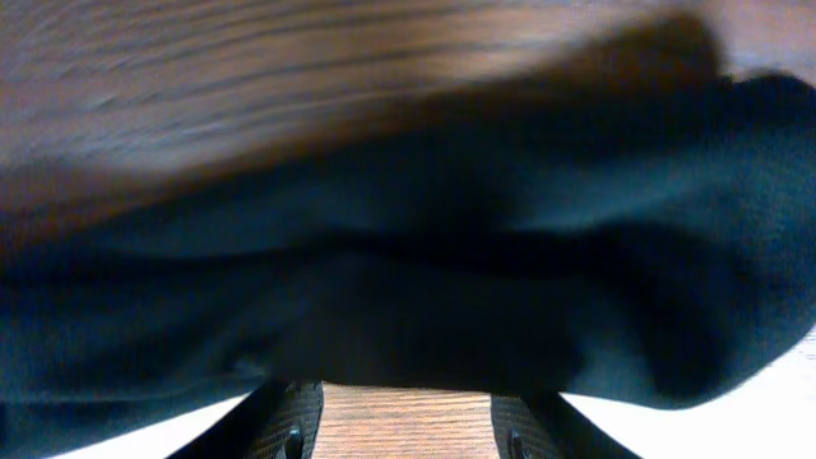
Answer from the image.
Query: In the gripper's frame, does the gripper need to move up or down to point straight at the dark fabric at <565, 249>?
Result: up
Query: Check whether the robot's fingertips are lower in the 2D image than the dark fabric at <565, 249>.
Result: yes
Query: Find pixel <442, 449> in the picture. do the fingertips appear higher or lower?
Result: higher
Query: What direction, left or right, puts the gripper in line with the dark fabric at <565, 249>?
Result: right
